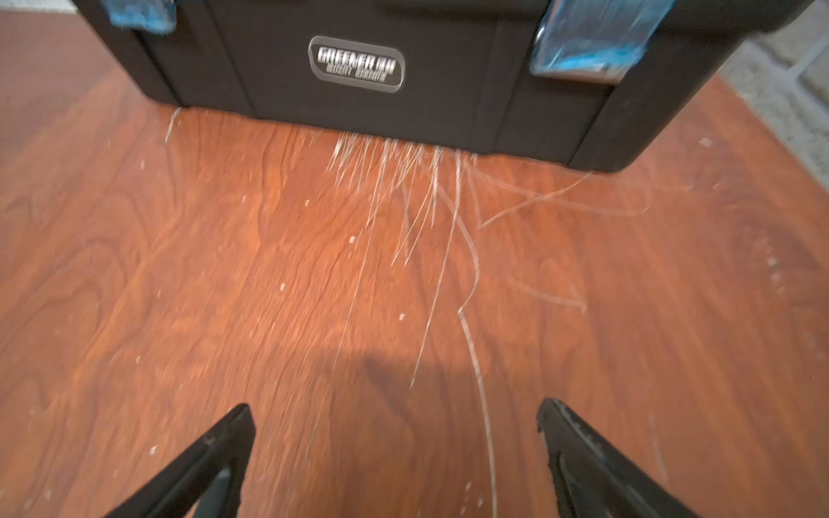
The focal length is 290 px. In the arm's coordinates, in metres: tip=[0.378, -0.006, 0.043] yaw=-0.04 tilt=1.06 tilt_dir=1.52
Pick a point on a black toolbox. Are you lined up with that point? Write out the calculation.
Black toolbox: at (359, 68)
Going straight down, the gripper lands at: (404, 432)
Error right in the picture ~ -0.029 m
Error up in the picture ~ 0.178 m
Picture right, in the arm's axes = (cos(yaw), sin(yaw)) = (cos(-0.04), sin(-0.04)) = (0.999, -0.040)
Picture up, in the arm's axes = (-sin(yaw), cos(yaw)) = (0.040, 0.999)
Move = error right * picture right + error up * picture up = -0.029 * (0.999, -0.040) + 0.178 * (0.040, 0.999) = (-0.022, 0.179) m
Target = tip + move = (0.378, -0.006) + (-0.022, 0.179) = (0.356, 0.173) m
Distance to move = sqrt((-0.022)**2 + 0.179**2) = 0.180 m
Lined up (within 0.02 m)? 0.180 >= 0.02, so no
